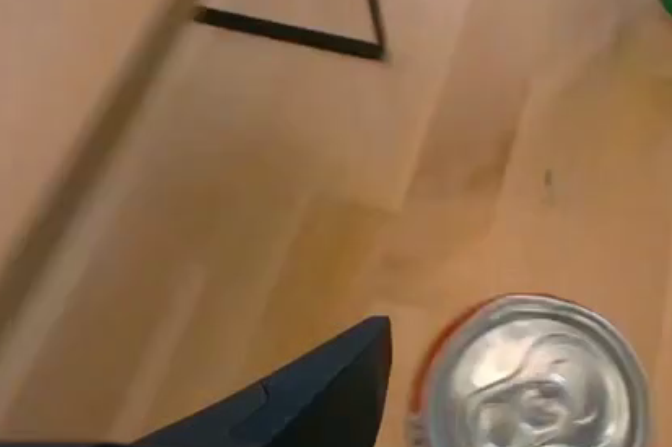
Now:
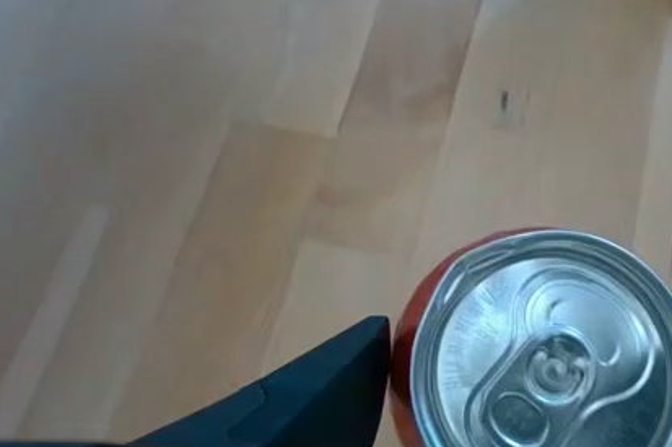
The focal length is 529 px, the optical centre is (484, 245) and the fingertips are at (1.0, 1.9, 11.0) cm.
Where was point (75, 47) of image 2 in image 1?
[189, 134]
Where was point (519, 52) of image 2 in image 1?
[561, 139]
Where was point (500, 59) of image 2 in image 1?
[545, 144]
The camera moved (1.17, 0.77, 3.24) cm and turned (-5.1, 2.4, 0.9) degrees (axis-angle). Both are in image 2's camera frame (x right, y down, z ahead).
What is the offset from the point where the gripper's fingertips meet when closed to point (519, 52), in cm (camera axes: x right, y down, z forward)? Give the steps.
In image 1: (561, 139)
Lens distortion: small
With the camera's turn undone = (561, 139) rotated by (5.1, -2.4, -0.9) degrees = (538, 89)
Disparity in y = 89 - 52 = 37 px
Pixels from centre = 89 - 245 = -156 px
Depth = (focal length × move down - pixels from centre × move ahead) / disparity = (529 × 0.77 - (-156) × 3.24) / 37 = (407.33 - (-505.44)) / 37 = 912.77 / 37 = 24.7 cm
Right of the camera = (x - centre x) × depth / focal length = (519 - 484) × 24.7 / 529 = 1.6 cm
Down from the camera = (y - centre y) × depth / focal length = (52 - 245) × 24.7 / 529 = -9.0 cm
From the fingertips = (right, down, depth) - fingertips = (1.6, -9.0, 24.7) - (1.0, 1.9, 11.0) = (0.6, -10.9, 13.7) cm
Would the fingertips close on that exact spot? no
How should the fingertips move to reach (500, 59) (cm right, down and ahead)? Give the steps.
In image 1: (545, 144)
Lens distortion: small
With the camera's turn undone = (545, 144) rotated by (5.1, -2.4, -0.9) degrees = (522, 94)
Disparity in y = 94 - 59 = 35 px
Pixels from centre = 94 - 245 = -151 px
Depth = (focal length × move down - pixels from centre × move ahead) / disparity = (529 × 0.77 - (-151) × 3.24) / 35 = (407.33 - (-489.24)) / 35 = 896.57 / 35 = 25.6 cm
Right of the camera = (x - centre x) × depth / focal length = (500 - 484) × 25.6 / 529 = 0.8 cm
Down from the camera = (y - centre y) × depth / focal length = (59 - 245) × 25.6 / 529 = -9.0 cm
From the fingertips = (right, down, depth) - fingertips = (0.8, -9.0, 25.6) - (1.0, 1.9, 11.0) = (-0.2, -10.9, 14.6) cm
Would the fingertips close on that exact spot? no
